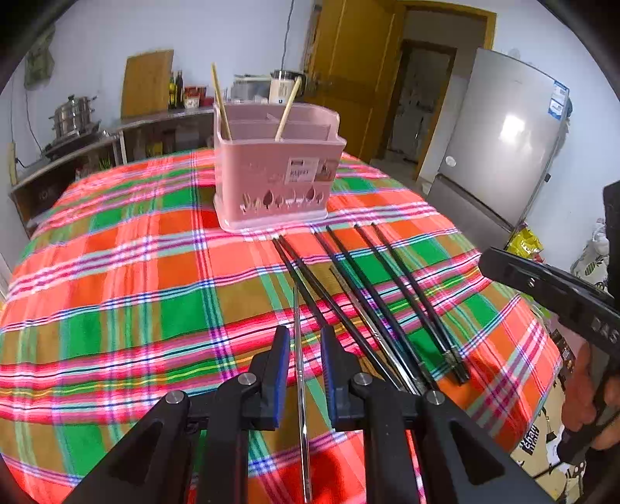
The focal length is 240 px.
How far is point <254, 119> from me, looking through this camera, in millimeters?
258 mm.
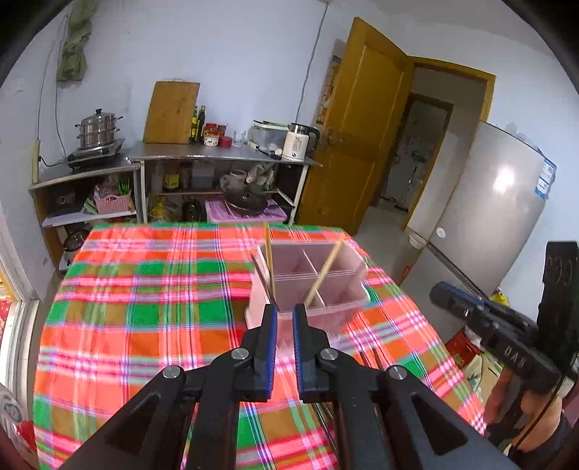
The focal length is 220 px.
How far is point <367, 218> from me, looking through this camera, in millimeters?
2766 mm.
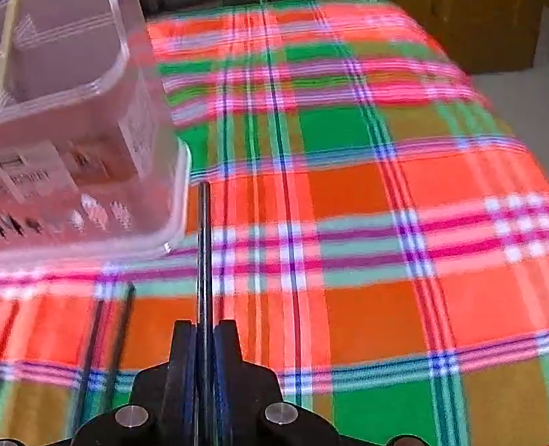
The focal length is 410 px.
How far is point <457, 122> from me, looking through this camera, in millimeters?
263 mm.
